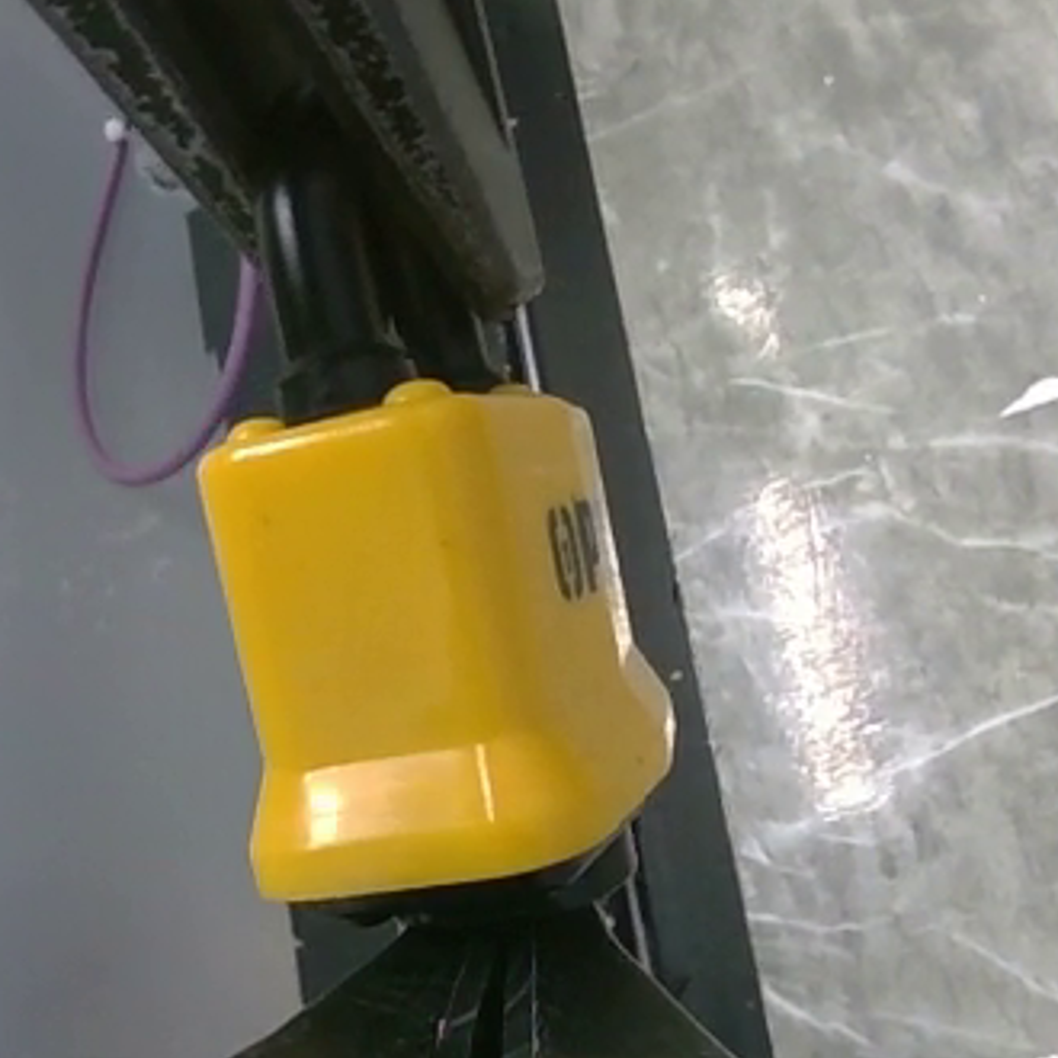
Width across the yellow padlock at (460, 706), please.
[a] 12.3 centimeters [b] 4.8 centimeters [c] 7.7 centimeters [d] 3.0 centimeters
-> [d]
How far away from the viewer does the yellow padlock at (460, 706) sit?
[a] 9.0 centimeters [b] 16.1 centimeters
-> [a]
